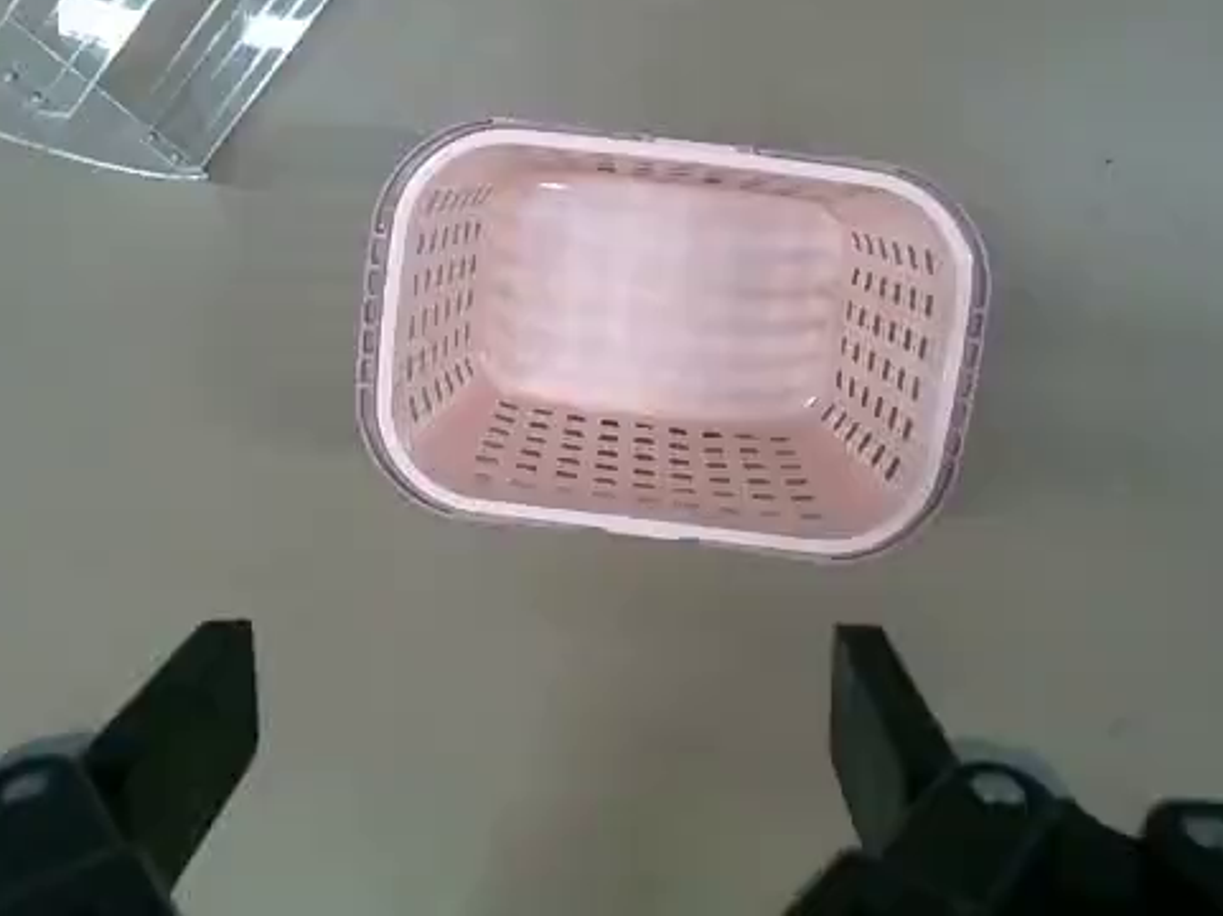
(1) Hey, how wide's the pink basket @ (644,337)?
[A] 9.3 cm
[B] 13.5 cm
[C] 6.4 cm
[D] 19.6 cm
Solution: [D] 19.6 cm
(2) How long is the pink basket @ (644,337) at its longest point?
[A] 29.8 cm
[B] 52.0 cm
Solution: [A] 29.8 cm
